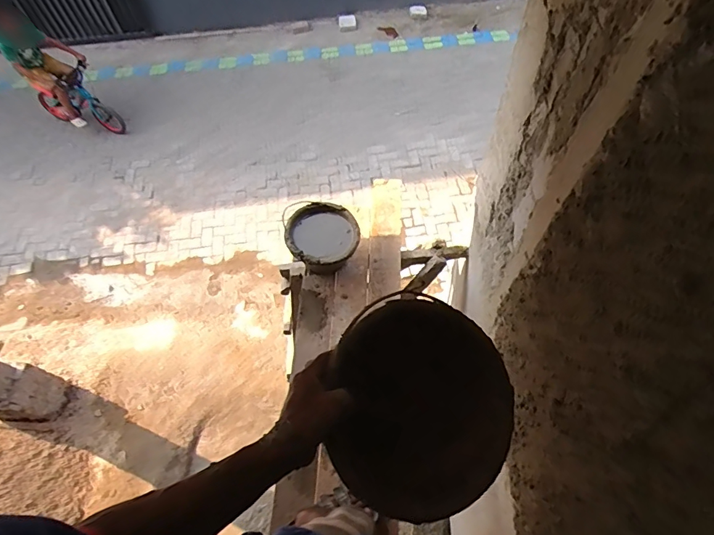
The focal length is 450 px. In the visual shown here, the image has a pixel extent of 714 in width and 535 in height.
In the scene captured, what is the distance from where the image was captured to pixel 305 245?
159.5 cm

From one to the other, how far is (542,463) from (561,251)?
1.599 ft

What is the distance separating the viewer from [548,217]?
37.58 inches

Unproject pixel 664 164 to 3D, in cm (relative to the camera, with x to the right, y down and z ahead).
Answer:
(38.9, -13.0, 56.9)

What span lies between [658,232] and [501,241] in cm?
75.9

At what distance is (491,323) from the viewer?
1434 millimetres

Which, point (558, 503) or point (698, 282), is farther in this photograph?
point (558, 503)

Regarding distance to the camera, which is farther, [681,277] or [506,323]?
[506,323]

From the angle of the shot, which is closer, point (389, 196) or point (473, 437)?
point (473, 437)

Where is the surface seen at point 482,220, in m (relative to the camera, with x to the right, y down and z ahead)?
(0.423, -0.159, 1.517)

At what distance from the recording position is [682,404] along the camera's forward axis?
544 millimetres

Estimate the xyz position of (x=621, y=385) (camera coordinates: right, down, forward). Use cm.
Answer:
(39.5, 17.6, 67.2)

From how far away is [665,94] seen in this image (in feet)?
1.85

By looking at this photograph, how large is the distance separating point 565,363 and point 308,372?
0.57 meters

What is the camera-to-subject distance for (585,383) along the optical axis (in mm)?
790

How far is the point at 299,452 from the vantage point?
463 millimetres

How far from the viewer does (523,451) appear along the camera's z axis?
1.15 m

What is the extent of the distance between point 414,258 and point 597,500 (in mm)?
1113

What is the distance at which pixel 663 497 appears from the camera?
1.924ft

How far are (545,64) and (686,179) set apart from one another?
1.805 ft

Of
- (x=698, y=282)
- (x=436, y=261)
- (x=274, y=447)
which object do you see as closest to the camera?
(x=274, y=447)

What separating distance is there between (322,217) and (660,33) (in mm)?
1147

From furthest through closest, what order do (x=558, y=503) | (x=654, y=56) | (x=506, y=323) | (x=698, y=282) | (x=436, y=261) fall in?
(x=436, y=261) > (x=506, y=323) > (x=558, y=503) > (x=654, y=56) > (x=698, y=282)
